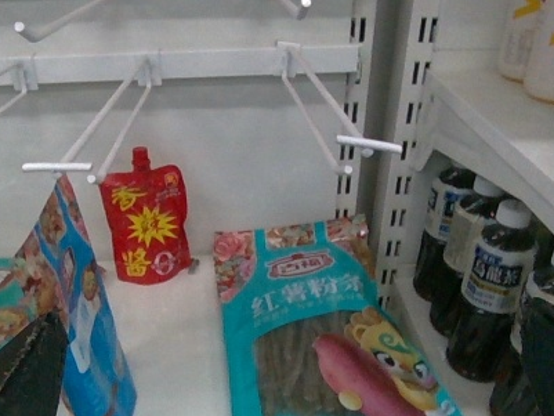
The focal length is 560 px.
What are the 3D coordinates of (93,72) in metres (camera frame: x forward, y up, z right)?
(0.581, 0.145, -0.197)

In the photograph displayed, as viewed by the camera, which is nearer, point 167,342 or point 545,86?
point 545,86

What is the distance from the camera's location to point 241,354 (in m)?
0.558

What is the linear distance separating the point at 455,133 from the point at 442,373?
0.273 meters

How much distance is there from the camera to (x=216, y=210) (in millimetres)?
716

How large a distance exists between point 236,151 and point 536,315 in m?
0.595

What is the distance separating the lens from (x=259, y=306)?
0.609 m

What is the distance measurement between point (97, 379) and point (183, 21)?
373 mm

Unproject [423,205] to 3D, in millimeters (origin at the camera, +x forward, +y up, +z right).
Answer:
(750, 3, 192)

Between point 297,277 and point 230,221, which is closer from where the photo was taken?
point 297,277

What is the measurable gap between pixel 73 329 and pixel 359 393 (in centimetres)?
24.5

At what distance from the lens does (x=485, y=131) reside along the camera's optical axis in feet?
1.677

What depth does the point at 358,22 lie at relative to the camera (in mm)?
633

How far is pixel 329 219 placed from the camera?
75.1 cm

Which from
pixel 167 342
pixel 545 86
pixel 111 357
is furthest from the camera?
pixel 167 342

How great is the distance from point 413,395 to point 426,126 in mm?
320

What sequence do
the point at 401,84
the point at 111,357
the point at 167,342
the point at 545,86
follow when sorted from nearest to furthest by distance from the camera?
the point at 111,357
the point at 545,86
the point at 167,342
the point at 401,84

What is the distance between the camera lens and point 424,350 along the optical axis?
2.238 ft

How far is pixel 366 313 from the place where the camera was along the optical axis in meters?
0.572

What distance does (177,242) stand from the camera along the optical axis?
2.241 feet

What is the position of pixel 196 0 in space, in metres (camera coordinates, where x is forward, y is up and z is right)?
(0.580, 0.219, -0.085)

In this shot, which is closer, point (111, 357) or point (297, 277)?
point (111, 357)

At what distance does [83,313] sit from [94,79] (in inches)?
10.52
